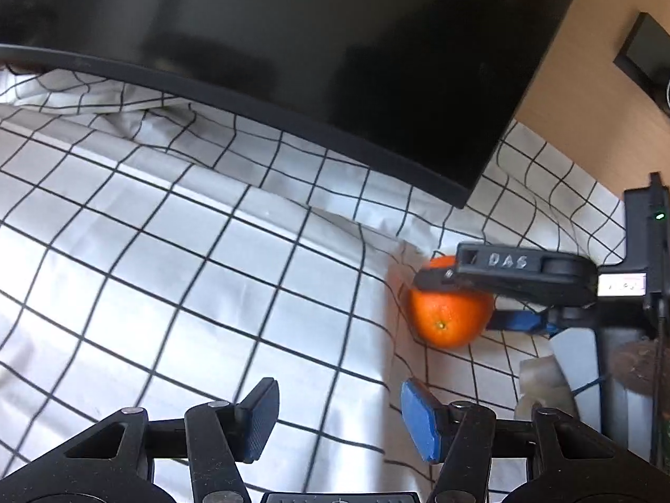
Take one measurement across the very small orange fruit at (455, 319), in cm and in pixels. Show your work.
Physical size ≈ 6.0 cm
Opposite edges: (412, 317), (488, 321)
Apparent size = sqrt((488 - 412)^2 + (321 - 317)^2) = 76 px
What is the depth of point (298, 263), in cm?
26.3
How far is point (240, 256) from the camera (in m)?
0.252
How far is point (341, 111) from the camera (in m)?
0.283
